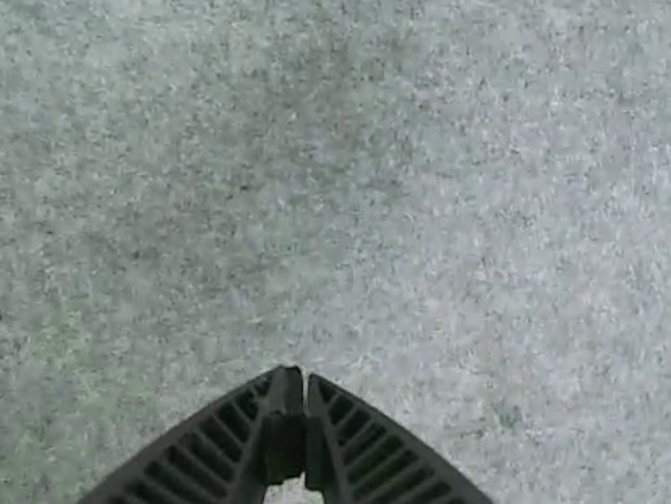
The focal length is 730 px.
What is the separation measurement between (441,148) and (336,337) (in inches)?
4.33

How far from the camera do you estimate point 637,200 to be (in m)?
0.41

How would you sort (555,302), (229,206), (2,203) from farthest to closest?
(555,302), (229,206), (2,203)

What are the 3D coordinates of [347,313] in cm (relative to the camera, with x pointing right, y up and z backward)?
(0.6, -2.9, -34.0)

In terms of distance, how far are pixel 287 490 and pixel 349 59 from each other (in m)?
0.20

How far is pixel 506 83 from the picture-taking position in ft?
1.26

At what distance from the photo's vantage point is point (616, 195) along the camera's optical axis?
0.41 m

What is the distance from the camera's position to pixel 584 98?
1.320ft

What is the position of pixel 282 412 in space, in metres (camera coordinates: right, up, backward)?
(-0.009, -0.027, -0.122)

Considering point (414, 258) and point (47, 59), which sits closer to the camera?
point (47, 59)

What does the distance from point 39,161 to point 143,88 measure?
0.05 meters

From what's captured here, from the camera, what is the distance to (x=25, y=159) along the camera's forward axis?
29.5 cm

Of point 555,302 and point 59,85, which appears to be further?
point 555,302

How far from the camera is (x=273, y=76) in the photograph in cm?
33.7

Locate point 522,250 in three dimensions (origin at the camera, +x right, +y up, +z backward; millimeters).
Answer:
(98, 1, -379)

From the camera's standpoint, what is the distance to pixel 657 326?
16.03 inches

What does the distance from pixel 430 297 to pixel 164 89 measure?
0.511 ft

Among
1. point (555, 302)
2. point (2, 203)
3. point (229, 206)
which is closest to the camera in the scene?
point (2, 203)

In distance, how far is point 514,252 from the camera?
0.38 m

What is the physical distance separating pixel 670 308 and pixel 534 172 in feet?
0.38

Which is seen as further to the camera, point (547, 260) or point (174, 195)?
point (547, 260)

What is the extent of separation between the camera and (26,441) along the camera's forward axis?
0.936 feet

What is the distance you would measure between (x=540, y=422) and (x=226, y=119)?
218 millimetres
